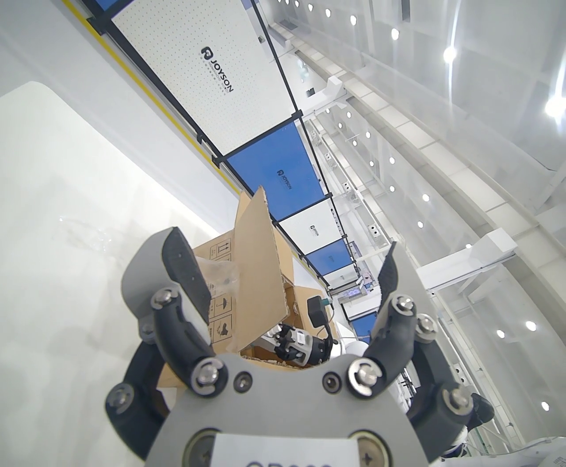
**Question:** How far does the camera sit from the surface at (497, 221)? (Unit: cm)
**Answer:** The distance between the lens and the surface at (497, 221) is 606.6cm.

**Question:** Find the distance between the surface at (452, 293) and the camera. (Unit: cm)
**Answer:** Measured from the camera, the surface at (452, 293) is 778.4cm away.

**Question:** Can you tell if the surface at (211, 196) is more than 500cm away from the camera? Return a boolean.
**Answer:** False

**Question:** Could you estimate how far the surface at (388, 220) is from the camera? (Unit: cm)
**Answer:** From the lens, the surface at (388, 220) is about 886.3cm away.

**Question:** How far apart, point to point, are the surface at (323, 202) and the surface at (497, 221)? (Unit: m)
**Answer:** The real-world distance between the surface at (323, 202) and the surface at (497, 221) is approximately 6.290m.

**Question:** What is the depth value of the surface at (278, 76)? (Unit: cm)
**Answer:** In camera coordinates, the surface at (278, 76) has a depth of 203.1cm.

